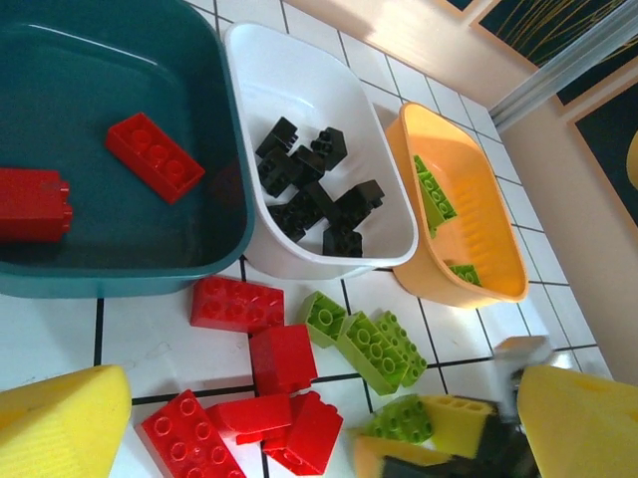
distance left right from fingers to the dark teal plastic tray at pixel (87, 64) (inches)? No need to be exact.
7 inches left

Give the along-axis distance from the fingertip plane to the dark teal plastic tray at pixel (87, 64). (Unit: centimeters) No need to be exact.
27 centimeters

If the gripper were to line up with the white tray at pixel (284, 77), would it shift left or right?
Left

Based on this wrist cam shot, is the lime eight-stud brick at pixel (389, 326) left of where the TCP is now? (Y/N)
N

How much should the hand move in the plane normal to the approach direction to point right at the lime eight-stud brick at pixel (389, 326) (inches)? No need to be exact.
2 inches right, then 6 inches down

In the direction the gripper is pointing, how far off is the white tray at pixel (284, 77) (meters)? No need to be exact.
0.38 meters

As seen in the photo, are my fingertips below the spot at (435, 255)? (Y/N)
Y

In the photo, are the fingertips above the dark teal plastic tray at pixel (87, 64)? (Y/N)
N

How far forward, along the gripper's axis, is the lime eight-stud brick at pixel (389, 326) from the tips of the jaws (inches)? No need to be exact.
9 inches

